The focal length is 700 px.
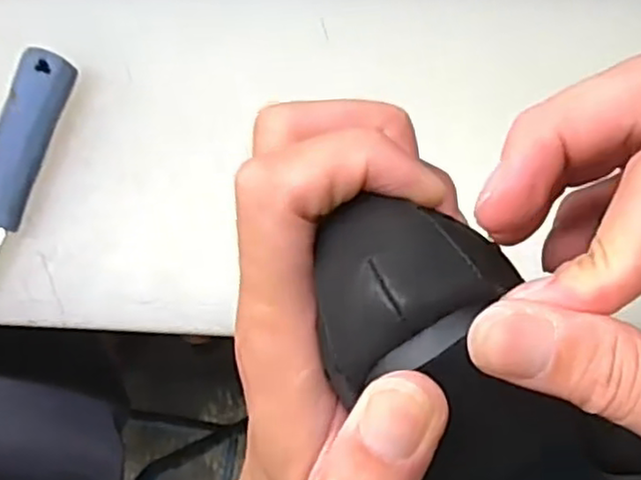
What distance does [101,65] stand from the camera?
496mm

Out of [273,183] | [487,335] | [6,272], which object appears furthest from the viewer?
[6,272]

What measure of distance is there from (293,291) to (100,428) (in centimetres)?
58.3

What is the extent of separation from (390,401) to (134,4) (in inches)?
16.45

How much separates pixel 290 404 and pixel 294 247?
0.154ft

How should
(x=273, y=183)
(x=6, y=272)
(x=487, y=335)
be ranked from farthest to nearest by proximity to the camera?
(x=6, y=272) > (x=273, y=183) > (x=487, y=335)

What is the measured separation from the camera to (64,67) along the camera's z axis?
19.23 inches

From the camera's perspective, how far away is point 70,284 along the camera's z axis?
480 millimetres

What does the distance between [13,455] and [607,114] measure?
655 millimetres

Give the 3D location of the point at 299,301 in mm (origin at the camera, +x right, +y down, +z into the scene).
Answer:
(-5, 17, 190)

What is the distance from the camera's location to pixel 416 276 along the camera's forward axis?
0.17 m

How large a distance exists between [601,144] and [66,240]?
1.272 ft

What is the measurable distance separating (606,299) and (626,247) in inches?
0.53

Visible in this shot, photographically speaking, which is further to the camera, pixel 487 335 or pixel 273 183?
pixel 273 183

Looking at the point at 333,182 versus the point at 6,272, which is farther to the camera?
the point at 6,272

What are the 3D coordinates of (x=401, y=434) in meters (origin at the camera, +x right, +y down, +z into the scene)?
(0.019, 0.045, 0.157)

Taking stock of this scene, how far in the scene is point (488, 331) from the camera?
156 millimetres

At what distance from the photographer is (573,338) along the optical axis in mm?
154

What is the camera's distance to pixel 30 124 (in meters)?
0.48

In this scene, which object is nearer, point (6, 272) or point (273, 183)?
point (273, 183)

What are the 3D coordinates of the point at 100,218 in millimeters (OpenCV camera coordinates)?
(-139, -11, 492)

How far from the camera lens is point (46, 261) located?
0.48 meters

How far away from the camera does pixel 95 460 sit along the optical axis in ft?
2.25
